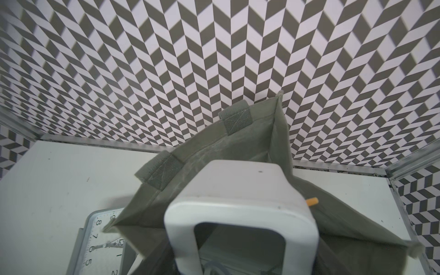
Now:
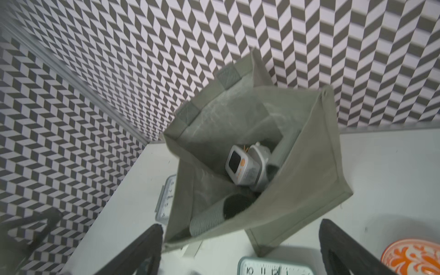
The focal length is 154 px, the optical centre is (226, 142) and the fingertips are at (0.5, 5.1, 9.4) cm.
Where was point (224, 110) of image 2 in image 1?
[215, 156]
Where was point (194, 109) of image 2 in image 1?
[175, 163]
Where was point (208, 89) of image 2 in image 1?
[204, 134]
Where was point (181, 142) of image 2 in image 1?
[146, 220]
